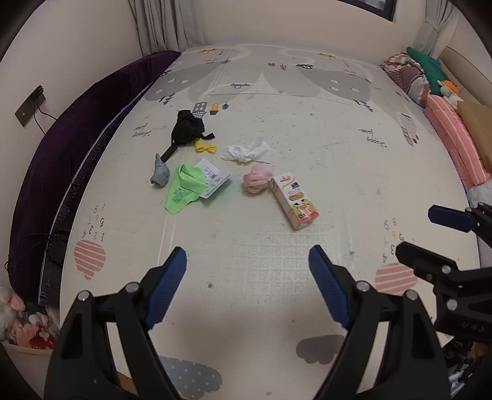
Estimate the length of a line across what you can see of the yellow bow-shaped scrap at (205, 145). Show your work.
Physical span ≈ 6.4 cm
Opposite edges: (194, 145), (217, 146)
Span in the image = √((217 - 194)² + (146 - 145)²) = 23 px
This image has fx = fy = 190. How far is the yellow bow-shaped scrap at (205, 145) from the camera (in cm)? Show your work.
Depth = focal length · physical span / span in the image = 190 · 6.4 / 23 = 52.9 cm
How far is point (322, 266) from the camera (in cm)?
9.6
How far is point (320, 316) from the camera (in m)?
0.302
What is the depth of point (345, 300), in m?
0.068
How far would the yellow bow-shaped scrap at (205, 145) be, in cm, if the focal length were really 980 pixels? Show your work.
Depth = focal length · physical span / span in the image = 980 · 6.4 / 23 = 272.7 cm
